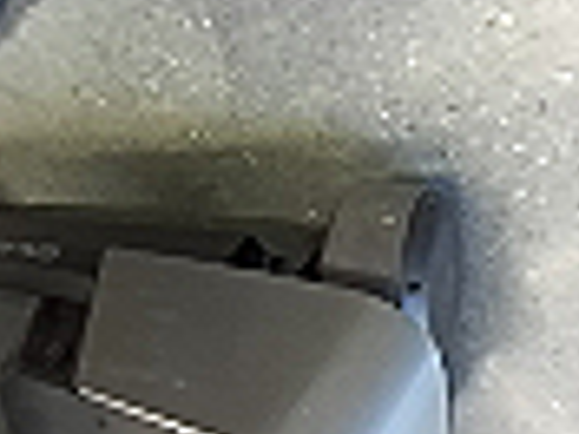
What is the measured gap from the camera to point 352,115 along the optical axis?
1.503ft

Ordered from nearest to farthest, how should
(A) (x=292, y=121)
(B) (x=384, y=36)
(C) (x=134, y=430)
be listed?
(C) (x=134, y=430)
(B) (x=384, y=36)
(A) (x=292, y=121)

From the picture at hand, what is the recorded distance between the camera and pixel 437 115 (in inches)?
16.88

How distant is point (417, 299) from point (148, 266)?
0.564 feet

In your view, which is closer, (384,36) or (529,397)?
(384,36)

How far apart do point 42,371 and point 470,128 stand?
32.0 cm

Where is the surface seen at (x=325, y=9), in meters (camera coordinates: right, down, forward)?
(0.026, -0.150, 0.427)

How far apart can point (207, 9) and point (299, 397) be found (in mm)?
320

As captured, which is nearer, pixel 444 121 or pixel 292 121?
pixel 444 121

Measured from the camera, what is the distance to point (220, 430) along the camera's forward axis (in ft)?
0.908

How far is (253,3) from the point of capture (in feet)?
1.474

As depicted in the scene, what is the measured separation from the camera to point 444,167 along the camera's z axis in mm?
446

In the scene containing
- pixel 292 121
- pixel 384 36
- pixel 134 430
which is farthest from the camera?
pixel 292 121

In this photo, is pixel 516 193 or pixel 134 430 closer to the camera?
pixel 134 430

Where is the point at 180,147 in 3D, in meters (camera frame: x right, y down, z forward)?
(-0.102, -0.065, 0.554)

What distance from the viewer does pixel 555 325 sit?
0.469 m

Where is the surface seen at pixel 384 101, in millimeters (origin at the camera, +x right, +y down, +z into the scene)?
(70, -85, 441)

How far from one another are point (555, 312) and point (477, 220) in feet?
0.306

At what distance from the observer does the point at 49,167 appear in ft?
2.164

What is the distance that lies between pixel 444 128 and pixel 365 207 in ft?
0.306

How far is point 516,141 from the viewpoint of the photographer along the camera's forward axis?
41.3cm

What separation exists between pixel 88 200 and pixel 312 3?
355mm

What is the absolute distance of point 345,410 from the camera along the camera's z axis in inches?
11.33
